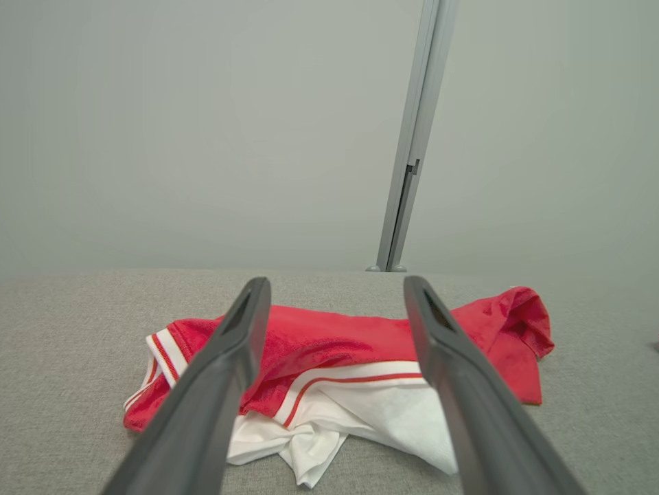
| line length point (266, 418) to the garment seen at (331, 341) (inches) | 2.7 |
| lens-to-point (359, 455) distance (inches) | 9.0 |
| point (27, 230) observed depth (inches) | 24.5 |
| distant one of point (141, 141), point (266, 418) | point (141, 141) |
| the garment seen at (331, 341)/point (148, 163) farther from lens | point (148, 163) |
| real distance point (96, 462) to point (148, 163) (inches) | 20.7 |
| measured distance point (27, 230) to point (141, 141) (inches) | 10.7 |
